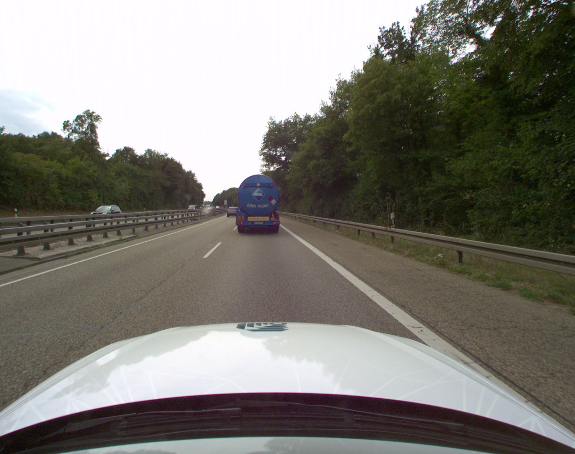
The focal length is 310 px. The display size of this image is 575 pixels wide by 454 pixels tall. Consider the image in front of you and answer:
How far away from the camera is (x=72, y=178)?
3796 centimetres

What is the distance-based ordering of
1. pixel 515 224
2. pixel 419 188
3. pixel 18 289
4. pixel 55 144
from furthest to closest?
pixel 55 144 → pixel 419 188 → pixel 515 224 → pixel 18 289

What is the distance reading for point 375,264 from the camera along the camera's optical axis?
8251 millimetres

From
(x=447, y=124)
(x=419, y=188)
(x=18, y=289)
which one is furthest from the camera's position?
(x=447, y=124)

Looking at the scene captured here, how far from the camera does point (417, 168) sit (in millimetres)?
16398

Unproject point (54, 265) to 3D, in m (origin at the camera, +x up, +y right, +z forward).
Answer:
(-1.04, -6.35, 7.90)

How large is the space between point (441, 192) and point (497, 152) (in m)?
5.54

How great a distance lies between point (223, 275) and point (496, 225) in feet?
33.1

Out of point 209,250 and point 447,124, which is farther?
point 447,124

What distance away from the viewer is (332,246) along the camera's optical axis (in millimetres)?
12045

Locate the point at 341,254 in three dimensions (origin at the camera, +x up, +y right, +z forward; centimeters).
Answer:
(-82, 164, 1004)

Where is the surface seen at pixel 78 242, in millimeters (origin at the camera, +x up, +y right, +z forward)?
(-637, -8522, 11840)

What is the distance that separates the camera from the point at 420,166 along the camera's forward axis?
18151 millimetres

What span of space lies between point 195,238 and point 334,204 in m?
19.9

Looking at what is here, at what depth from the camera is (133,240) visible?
14.6m

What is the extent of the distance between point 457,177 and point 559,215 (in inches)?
220

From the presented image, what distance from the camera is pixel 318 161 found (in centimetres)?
3418

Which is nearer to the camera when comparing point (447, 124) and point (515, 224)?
point (515, 224)

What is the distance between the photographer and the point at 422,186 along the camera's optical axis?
1693cm

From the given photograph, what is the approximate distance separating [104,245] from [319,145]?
21.7m

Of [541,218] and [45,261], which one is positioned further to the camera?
[541,218]

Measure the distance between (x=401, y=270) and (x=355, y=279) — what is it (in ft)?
5.24

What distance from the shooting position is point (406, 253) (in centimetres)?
1000
